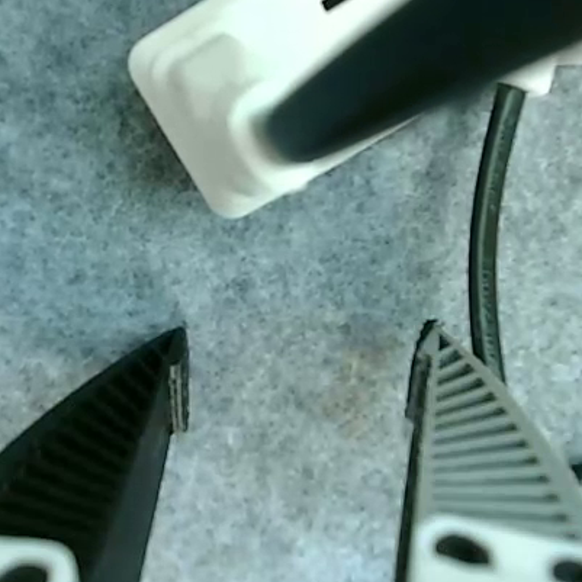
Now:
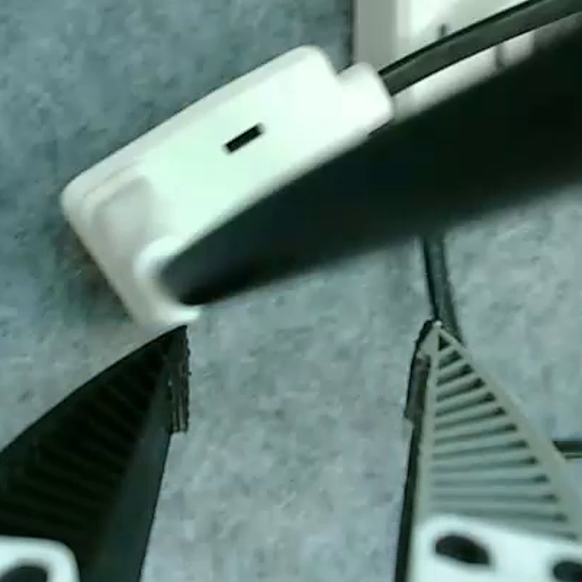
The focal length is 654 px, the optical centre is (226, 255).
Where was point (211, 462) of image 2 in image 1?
[264, 369]
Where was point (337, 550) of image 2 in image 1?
[383, 473]
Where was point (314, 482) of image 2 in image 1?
[368, 402]
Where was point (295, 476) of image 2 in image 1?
[349, 393]
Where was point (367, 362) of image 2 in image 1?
[441, 281]
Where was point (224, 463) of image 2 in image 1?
[277, 372]
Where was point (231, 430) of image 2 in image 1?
[288, 338]
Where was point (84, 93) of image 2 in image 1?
out of view
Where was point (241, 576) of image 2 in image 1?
[282, 489]
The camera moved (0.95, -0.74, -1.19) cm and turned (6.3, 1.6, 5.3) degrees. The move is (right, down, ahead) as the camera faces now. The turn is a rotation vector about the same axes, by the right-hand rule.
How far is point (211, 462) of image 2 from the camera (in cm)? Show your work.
Match in image 1: (264, 369)
Lens distortion: small
Corrected for the turn = (264, 369) rotated by (-6.3, -1.6, -5.3) degrees = (260, 441)
Disparity in x = 260 - 211 = 49 px
Pixels from centre = 260 - 226 = 34 px
Depth = (focal length * move right - pixels from centre * move ahead) / disparity = (654 * 0.95 - 34 * (-1.19)) / 49 = (621.3 - (-40.46)) / 49 = 661.76 / 49 = 13.5 cm
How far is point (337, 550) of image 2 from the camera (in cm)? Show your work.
Match in image 1: (383, 473)
Lens distortion: small
Corrected for the turn = (383, 473) rotated by (-6.3, -1.6, -5.3) degrees = (394, 539)
Disparity in x = 394 - 337 = 57 px
Pixels from centre = 394 - 226 = 168 px
Depth = (focal length * move right - pixels from centre * move ahead) / disparity = (654 * 0.95 - 168 * (-1.19)) / 57 = (621.3 - (-199.92)) / 57 = 821.22 / 57 = 14.4 cm
